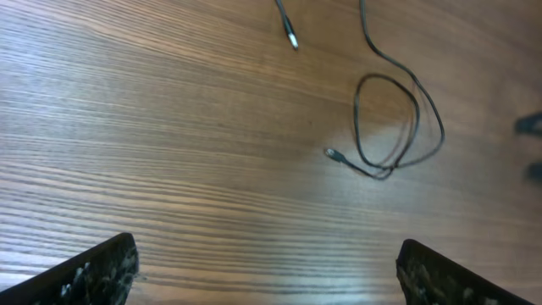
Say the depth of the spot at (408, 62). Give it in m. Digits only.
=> 0.357
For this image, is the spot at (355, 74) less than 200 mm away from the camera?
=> Nope
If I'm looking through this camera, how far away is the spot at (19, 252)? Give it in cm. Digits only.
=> 23.9
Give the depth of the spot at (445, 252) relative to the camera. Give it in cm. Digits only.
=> 41.8
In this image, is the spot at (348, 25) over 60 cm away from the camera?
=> Nope
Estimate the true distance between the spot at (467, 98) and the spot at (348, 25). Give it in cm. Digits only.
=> 22.4
